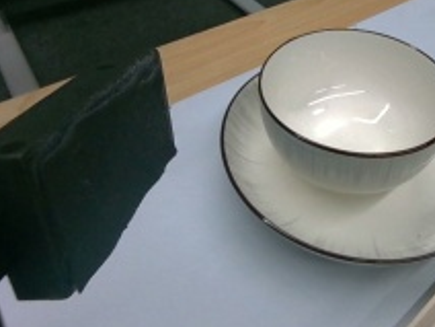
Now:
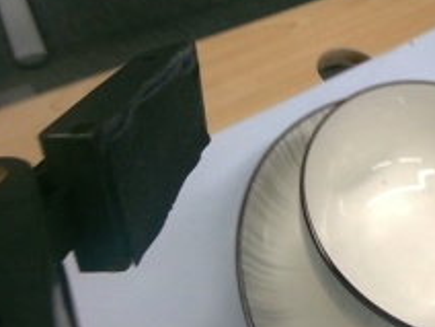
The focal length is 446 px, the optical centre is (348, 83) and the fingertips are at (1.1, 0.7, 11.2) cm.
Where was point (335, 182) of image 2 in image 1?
[286, 104]
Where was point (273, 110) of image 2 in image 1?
[245, 74]
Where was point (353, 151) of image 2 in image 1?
[296, 78]
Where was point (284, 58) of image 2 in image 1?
[255, 45]
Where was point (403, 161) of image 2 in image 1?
[333, 88]
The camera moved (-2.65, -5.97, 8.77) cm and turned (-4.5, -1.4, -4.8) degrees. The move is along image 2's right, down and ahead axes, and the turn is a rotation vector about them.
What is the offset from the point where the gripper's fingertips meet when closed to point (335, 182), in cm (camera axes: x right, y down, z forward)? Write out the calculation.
Same point in image 1: (286, 104)
Lens distortion: small
With the camera's turn undone = (286, 104) rotated by (4.5, 1.4, 4.8) degrees = (297, 64)
Shift in y = 64 - 182 = -118 px
Pixels from centre = 64 - 83 = -19 px
Depth = (focal length * move down - pixels from centre * move ahead) / shift = (446 * (-5.97) - (-19) * 8.77) / (-118) = (-2662.62 - (-166.63)) / (-118) = -2495.99 / (-118) = 21.2 cm
Right of the camera = (x - centre x) * depth / focal length = (335 - 348) * 21.2 / 446 = -0.6 cm
Down from the camera = (y - centre y) * depth / focal length = (182 - 83) * 21.2 / 446 = 4.7 cm
From the fingertips = (right, down, depth) - fingertips = (-0.6, 4.7, 21.2) - (1.1, 0.7, 11.2) = (-1.7, 4.0, 10.0) cm
If I closed now, would that point be between the fingertips? no
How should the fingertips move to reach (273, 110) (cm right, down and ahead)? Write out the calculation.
Same point in image 1: (245, 74)
Lens distortion: small
With the camera's turn undone = (245, 74) rotated by (4.5, 1.4, 4.8) degrees = (258, 31)
Shift in y = 31 - 110 = -79 px
Pixels from centre = 31 - 83 = -52 px
Depth = (focal length * move down - pixels from centre * move ahead) / shift = (446 * (-5.97) - (-52) * 8.77) / (-79) = (-2662.62 - (-456.04)) / (-79) = -2206.58 / (-79) = 27.9 cm
Right of the camera = (x - centre x) * depth / focal length = (273 - 348) * 27.9 / 446 = -4.7 cm
Down from the camera = (y - centre y) * depth / focal length = (110 - 83) * 27.9 / 446 = 1.7 cm
From the fingertips = (right, down, depth) - fingertips = (-4.7, 1.7, 27.9) - (1.1, 0.7, 11.2) = (-5.8, 1.0, 16.7) cm
If I closed now, would that point be between the fingertips? no
